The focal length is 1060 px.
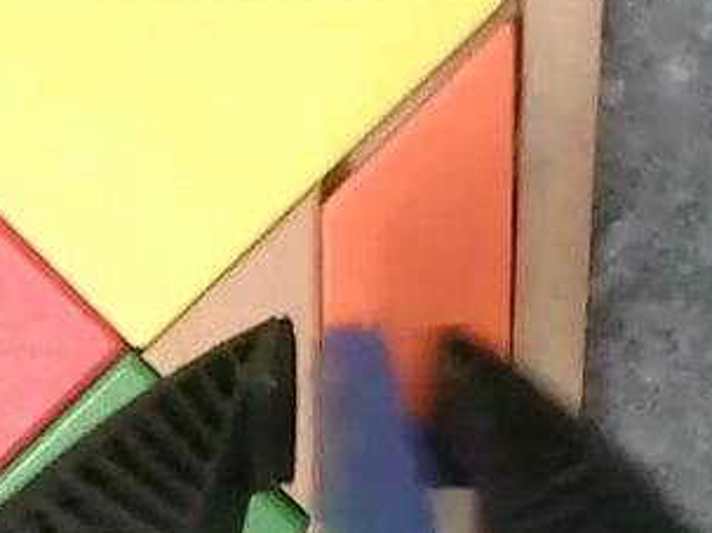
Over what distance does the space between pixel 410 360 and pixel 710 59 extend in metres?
0.059

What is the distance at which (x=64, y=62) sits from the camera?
14.7 cm

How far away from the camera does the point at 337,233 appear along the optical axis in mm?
148

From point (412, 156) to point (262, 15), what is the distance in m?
0.028

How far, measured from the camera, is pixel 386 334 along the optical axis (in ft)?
0.492

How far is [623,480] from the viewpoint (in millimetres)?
104

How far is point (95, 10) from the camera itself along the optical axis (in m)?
0.145

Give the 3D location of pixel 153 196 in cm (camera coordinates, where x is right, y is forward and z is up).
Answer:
(-2.8, 14.9, 1.0)

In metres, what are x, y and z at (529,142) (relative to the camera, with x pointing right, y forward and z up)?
(0.023, 0.142, 0.017)

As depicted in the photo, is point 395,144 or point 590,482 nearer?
point 590,482

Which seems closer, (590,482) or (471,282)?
(590,482)

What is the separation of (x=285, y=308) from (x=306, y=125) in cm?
2.6

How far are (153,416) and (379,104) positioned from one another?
0.186 feet

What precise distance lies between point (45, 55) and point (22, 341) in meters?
0.041

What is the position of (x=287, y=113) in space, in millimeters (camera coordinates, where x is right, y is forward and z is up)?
(-9, 145, 21)

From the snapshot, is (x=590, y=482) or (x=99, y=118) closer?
(x=590, y=482)

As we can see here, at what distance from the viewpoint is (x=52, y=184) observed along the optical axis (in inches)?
5.92

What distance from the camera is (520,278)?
0.482ft

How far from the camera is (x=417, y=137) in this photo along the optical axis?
0.144 meters

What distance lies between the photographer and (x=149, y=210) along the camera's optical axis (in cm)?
15.0
